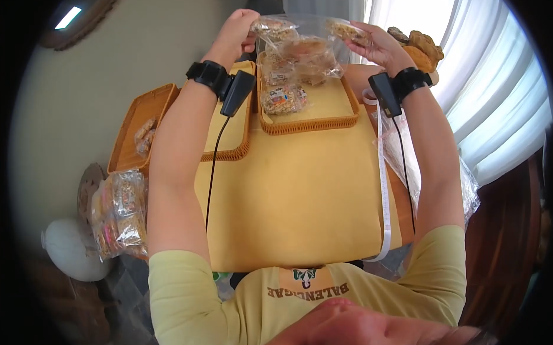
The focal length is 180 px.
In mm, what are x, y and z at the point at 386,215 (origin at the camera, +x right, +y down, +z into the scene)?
(233, 93, 323)

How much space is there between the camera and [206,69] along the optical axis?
0.193 meters

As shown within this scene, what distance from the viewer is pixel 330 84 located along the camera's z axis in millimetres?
464

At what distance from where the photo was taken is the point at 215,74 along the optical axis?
0.202 m

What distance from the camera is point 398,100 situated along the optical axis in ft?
0.687

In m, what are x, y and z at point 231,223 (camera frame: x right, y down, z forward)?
(-0.096, 0.108, 0.362)

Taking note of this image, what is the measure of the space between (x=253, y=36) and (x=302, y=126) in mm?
229

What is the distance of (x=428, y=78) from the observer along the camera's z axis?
17.4cm

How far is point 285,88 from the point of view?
410 millimetres

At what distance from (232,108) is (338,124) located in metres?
0.264

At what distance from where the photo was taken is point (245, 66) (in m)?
0.506

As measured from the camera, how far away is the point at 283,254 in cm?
32.9

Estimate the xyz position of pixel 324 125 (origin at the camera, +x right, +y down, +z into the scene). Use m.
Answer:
(0.113, -0.111, 0.404)

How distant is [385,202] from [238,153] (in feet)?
1.126

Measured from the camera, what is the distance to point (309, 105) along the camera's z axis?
44.3 cm
